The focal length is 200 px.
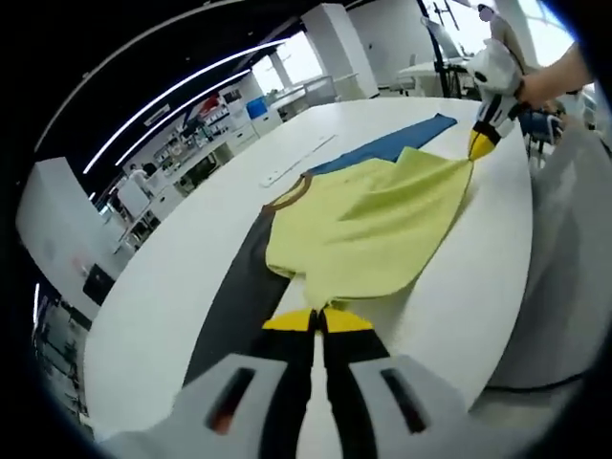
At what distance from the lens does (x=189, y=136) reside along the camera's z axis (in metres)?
4.648

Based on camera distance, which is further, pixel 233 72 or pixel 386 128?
pixel 233 72

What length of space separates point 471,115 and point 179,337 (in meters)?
0.937

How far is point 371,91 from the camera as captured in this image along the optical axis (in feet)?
12.548

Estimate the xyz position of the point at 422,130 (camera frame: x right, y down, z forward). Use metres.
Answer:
(0.281, -0.247, 0.436)

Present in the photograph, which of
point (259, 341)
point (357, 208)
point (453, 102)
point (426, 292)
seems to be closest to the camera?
point (259, 341)

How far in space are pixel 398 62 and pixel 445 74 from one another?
14.664 ft

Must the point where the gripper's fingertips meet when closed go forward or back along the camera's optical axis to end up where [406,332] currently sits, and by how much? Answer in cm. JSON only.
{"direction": "forward", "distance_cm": 4.7}

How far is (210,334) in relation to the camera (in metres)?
0.260

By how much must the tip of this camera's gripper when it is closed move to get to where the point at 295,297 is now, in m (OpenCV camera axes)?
(-0.025, 0.048, 0.134)

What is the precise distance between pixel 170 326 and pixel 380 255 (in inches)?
16.85

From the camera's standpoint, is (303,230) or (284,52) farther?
(284,52)

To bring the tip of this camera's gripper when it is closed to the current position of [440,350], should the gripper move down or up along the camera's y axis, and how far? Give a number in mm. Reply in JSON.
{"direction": "down", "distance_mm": 73}

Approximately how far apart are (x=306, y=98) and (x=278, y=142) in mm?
2247

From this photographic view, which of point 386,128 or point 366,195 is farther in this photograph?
point 386,128

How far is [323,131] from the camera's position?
0.691 metres

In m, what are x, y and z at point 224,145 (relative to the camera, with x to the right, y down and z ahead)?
(-1.130, -0.979, 2.195)

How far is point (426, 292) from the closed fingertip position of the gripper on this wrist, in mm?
146

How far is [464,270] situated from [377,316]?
0.384ft

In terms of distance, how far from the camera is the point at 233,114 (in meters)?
2.154

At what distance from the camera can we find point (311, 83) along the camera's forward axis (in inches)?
93.93

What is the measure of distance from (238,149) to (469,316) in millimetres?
2563

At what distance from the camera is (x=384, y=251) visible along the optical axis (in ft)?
0.764

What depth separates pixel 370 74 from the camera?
3.637 metres

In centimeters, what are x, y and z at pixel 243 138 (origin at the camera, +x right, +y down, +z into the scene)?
(-88.5, -106.4, 221.8)

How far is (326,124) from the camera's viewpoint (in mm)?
743

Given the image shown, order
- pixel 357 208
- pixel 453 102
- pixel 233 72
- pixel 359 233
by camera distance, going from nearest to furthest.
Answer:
1. pixel 359 233
2. pixel 357 208
3. pixel 453 102
4. pixel 233 72
